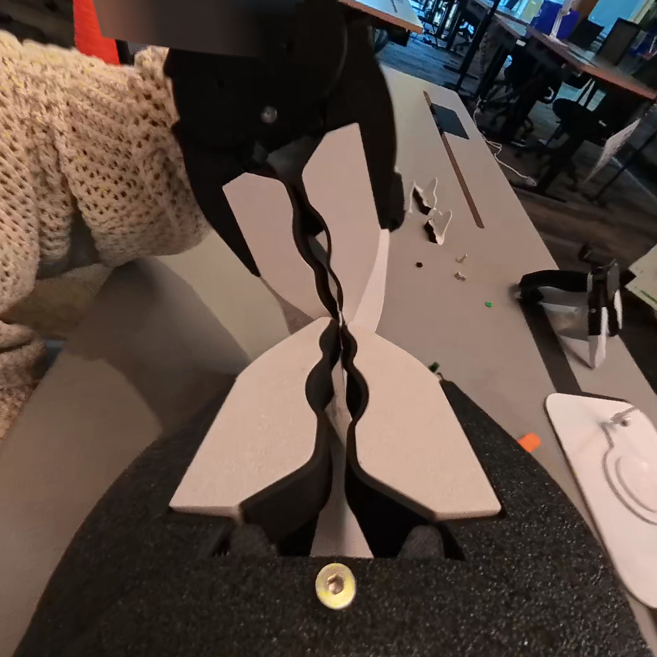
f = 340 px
> Is the point at (322, 431) less than 48 mm out from the lens? Yes or no?
No
> what is distance of the point at (376, 287) to the camera
Answer in a sentence.
The depth is 147 mm.
> For the log: distance between the point at (55, 105) and the point at (15, 139)? Tell me briefly.
Around 36 mm.
> Which object has the greater depth, the point at (55, 105) or the point at (434, 292)? Answer in a sentence.
The point at (434, 292) is farther.
> How do the point at (402, 507) and the point at (15, 139) compare, which is closer to the camera? Answer in a sentence.
That's the point at (402, 507).
> Could you check if the point at (439, 131) is closer to the camera than 700 mm? Yes or no?
No
> Next, the distance between the point at (434, 292) and the point at (402, 507). Tell me briefly.
About 487 mm.
